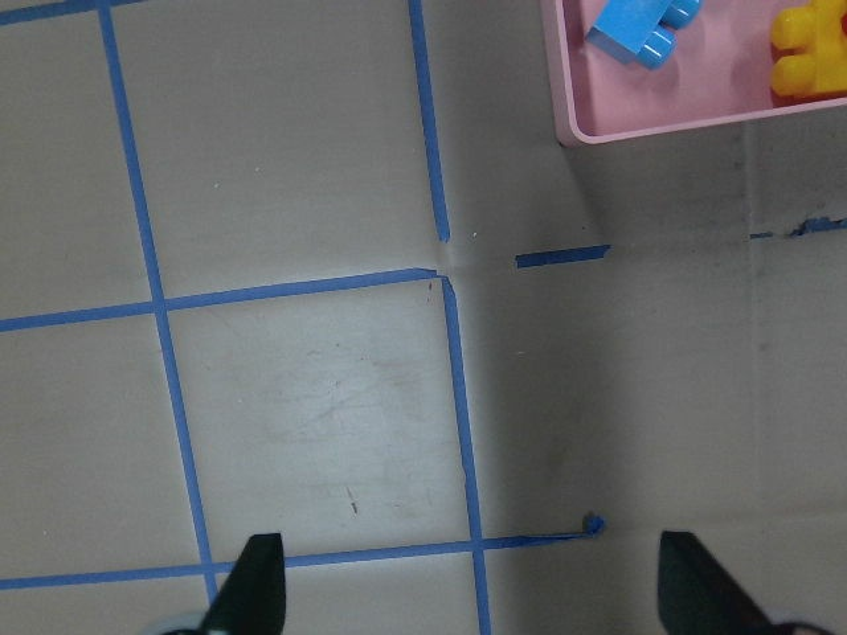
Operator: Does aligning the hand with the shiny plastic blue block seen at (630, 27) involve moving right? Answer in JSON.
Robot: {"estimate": true}
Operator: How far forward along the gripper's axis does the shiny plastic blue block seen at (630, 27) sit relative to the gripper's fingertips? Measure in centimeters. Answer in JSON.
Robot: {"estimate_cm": 29.4}
